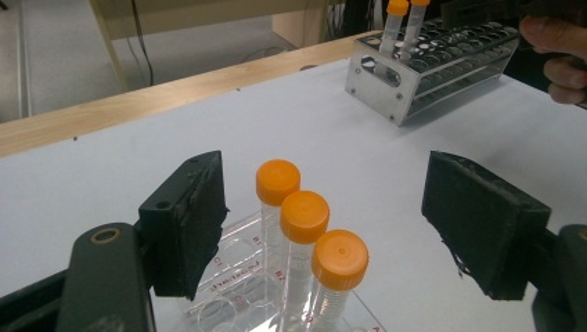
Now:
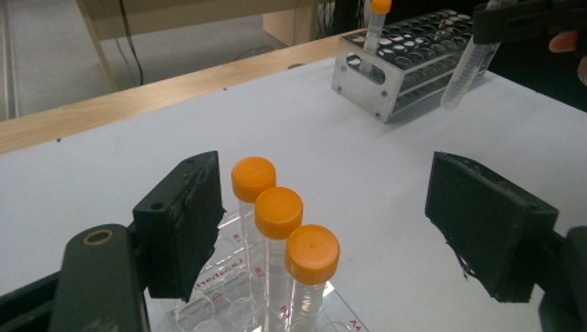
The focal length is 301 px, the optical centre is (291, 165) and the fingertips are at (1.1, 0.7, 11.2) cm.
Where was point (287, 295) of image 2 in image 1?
[307, 299]
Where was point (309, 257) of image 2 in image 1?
[338, 263]
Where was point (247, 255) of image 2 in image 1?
[265, 257]
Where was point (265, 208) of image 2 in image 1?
[291, 211]
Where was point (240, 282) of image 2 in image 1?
[256, 284]
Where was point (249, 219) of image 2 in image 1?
[269, 222]
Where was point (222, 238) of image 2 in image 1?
[241, 240]
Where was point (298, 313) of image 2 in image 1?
[317, 317]
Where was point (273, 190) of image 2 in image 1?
[299, 193]
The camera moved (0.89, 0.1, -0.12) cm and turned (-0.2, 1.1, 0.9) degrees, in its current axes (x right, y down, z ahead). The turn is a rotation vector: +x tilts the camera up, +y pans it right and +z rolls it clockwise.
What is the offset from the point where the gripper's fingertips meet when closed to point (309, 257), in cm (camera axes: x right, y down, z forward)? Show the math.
In image 1: (338, 263)
Lens distortion: small
Without the rotation = (338, 263) rotated by (0.2, -1.1, -0.9) degrees = (334, 261)
Disparity in x = 334 − 309 = 25 px
Pixels from centre = 334 − 291 = 43 px
Depth = (focal length × move right − pixels from centre × move ahead) ÷ disparity = (301 × 0.89 − 43 × (-0.12)) ÷ 25 = (267.89 − (-5.16)) ÷ 25 = 273.05 ÷ 25 = 10.9 cm
Right of the camera = (x − centre x) × depth ÷ focal length = (309 − 291) × 10.9 ÷ 301 = 0.7 cm
Down from the camera = (y − centre y) × depth ÷ focal length = (257 − 165) × 10.9 ÷ 301 = 3.3 cm
From the fingertips = (right, down, depth) − fingertips = (0.7, 3.3, 10.9) − (1.1, 0.7, 11.2) = (-0.4, 2.6, -0.3) cm
Would the fingertips close on that exact spot? no
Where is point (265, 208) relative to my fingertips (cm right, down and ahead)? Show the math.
In image 1: (291, 211)
Lens distortion: small
Without the rotation = (291, 211) rotated by (0.2, -1.1, -0.9) degrees = (286, 210)
Disparity in x = 286 − 265 = 21 px
Pixels from centre = 286 − 291 = -5 px
Depth = (focal length × move right − pixels from centre × move ahead) ÷ disparity = (301 × 0.89 − (-5) × (-0.12)) ÷ 21 = (267.89 − 0.6) ÷ 21 = 267.29 ÷ 21 = 12.7 cm
Right of the camera = (x − centre x) × depth ÷ focal length = (265 − 291) × 12.7 ÷ 301 = -1.1 cm
Down from the camera = (y − centre y) × depth ÷ focal length = (208 − 165) × 12.7 ÷ 301 = 1.8 cm
From the fingertips = (right, down, depth) − fingertips = (-1.1, 1.8, 12.7) − (1.1, 0.7, 11.2) = (-2.2, 1.1, 1.5) cm
Would the fingertips close on that exact spot? maybe
